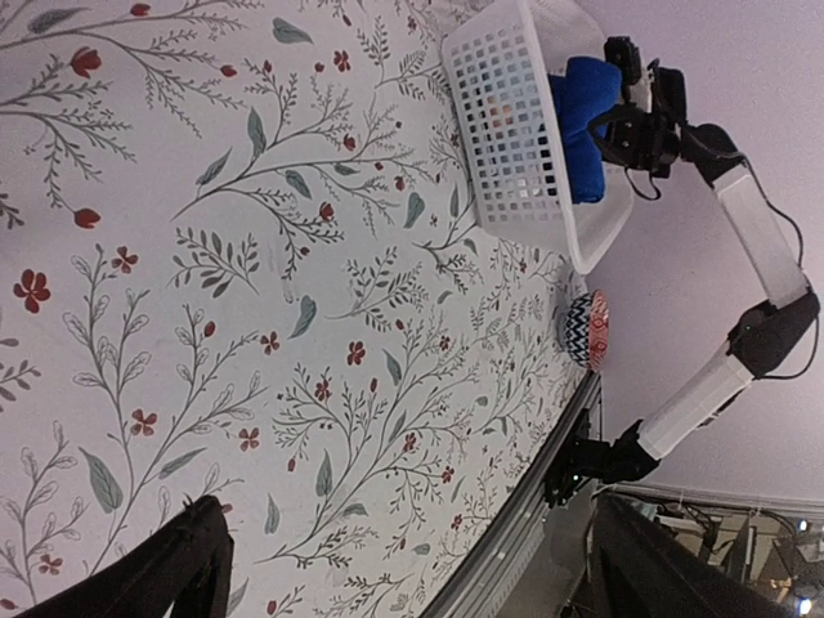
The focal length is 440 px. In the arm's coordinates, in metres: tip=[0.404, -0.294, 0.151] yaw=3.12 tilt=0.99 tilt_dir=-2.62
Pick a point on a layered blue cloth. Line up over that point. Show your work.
Layered blue cloth: at (587, 93)
Where the gripper would land: (165, 412)
Gap right in the image ≈ 0.320 m
Gap up in the image ≈ 0.250 m
Image right, in the arm's axes = (cos(yaw), sin(yaw)) = (cos(3.12), sin(3.12)) = (-1.000, 0.022)
Image up, in the arm's axes = (-sin(yaw), cos(yaw)) = (-0.022, -1.000)
Move = gap right × image right + gap up × image up = 0.320 × (-1.000, 0.022) + 0.250 × (-0.022, -1.000) = (-0.326, -0.243) m
New position = tip + move = (0.404, -0.294) + (-0.326, -0.243) = (0.078, -0.537) m
Distance to move = √((-0.326)² + (-0.243)²) = 0.407 m
Lined up already (within 0.02 m)? 0.407 ≥ 0.02, so no
